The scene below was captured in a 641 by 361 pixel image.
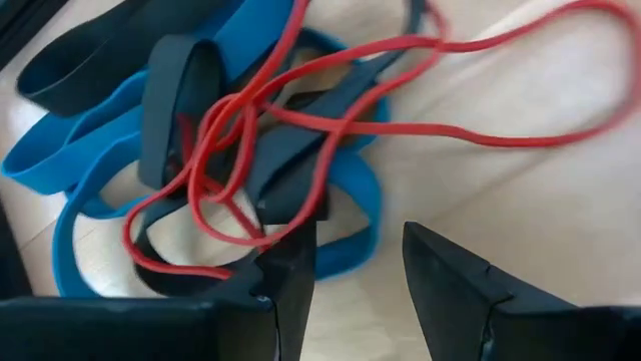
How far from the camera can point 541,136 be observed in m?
0.10

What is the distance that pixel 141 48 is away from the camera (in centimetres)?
12.9

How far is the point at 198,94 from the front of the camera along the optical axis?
116 mm

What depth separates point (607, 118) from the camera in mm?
99

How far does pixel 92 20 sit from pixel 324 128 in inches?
4.66

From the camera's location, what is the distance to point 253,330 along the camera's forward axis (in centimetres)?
6.0

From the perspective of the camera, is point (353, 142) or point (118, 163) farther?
point (118, 163)

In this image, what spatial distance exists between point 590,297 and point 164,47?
159mm

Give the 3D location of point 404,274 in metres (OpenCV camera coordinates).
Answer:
(0.029, 0.032, 0.115)

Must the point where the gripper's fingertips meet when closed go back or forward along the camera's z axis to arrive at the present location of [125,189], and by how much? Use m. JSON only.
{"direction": "forward", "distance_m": 0.040}

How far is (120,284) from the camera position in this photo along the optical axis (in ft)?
0.50

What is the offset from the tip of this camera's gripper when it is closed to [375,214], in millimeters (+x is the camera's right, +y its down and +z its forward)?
(7, -9, -2)

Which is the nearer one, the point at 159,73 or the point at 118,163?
the point at 159,73

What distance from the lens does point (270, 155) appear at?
0.11 metres

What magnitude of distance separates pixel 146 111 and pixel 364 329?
110mm

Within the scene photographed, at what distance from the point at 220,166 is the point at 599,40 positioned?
13.2 centimetres

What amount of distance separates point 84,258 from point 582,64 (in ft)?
0.72

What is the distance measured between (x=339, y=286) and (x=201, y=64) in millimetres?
94

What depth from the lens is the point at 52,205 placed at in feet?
0.54

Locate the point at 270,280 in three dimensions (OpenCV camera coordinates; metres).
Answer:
(-0.011, 0.021, 0.070)

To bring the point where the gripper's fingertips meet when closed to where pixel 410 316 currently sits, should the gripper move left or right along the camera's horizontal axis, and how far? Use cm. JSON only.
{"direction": "right", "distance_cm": 2.0}

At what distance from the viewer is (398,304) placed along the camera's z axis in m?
0.12

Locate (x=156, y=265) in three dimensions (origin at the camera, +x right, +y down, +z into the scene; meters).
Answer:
(-0.067, 0.033, 0.129)

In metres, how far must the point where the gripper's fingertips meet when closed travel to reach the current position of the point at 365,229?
0.01
